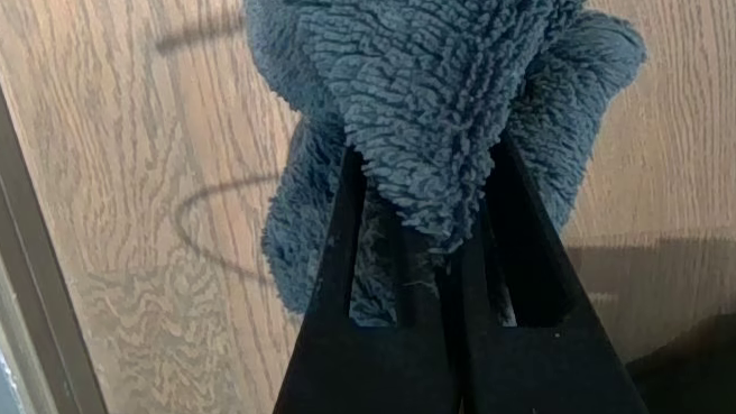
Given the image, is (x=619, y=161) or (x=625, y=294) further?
(x=625, y=294)

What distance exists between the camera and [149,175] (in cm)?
52.2

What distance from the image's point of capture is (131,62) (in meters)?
0.480

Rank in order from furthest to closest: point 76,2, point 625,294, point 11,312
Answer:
point 625,294
point 11,312
point 76,2

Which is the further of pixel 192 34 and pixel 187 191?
pixel 187 191

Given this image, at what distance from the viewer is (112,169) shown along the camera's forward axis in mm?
520

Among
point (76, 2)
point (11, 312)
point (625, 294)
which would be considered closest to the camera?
point (76, 2)

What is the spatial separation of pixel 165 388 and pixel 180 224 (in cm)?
15.9

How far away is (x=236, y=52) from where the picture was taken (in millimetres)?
477

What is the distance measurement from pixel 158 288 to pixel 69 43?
0.199 m

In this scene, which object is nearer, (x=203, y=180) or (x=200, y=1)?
(x=200, y=1)

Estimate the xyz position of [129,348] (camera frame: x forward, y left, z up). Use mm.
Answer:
(598, 192, -113)

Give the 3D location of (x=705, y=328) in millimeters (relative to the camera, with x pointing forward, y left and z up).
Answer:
(585, -263, -94)

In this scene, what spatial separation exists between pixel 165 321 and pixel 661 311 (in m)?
0.387

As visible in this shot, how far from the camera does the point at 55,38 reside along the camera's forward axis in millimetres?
471

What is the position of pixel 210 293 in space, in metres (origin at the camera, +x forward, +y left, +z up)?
(0.572, 0.122, -0.066)

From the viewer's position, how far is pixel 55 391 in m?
0.552

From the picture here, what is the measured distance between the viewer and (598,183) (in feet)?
1.721

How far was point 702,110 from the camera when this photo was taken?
19.51 inches

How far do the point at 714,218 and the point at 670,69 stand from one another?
124 mm

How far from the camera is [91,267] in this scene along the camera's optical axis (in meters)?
0.560

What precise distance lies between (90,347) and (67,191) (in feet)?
0.468

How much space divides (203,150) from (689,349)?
40.8 cm
